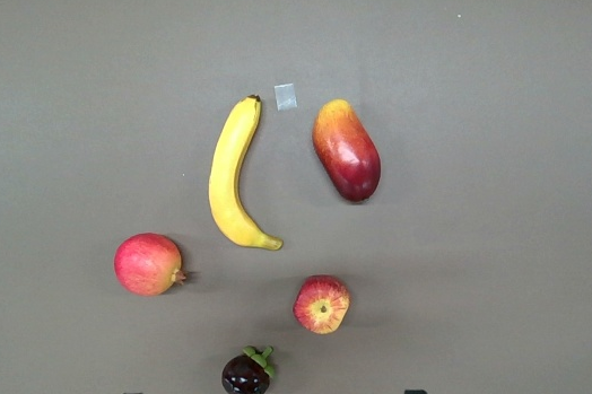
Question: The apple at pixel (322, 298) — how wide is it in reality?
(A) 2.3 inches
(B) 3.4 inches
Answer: A

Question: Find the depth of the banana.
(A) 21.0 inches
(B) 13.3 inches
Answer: A

